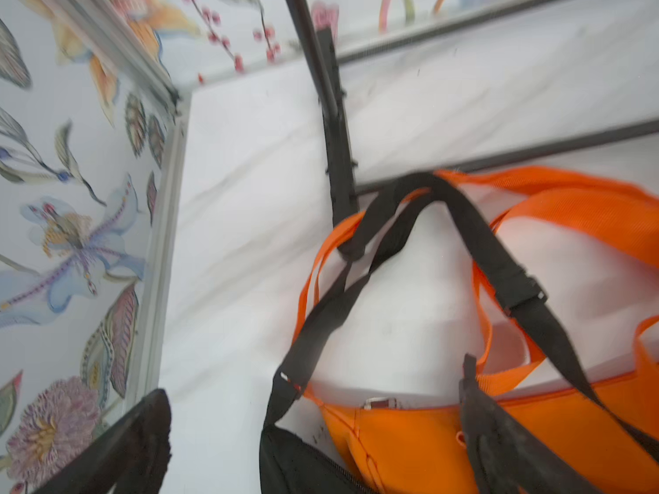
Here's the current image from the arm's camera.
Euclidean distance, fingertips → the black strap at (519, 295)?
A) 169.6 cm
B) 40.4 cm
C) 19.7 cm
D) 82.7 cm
C
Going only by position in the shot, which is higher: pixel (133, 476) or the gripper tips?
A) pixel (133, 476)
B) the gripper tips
B
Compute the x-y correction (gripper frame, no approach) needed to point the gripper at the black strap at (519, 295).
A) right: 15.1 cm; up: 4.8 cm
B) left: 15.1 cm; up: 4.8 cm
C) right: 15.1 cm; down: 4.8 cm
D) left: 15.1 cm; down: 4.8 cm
C
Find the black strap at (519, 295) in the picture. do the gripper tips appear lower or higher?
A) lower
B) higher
A
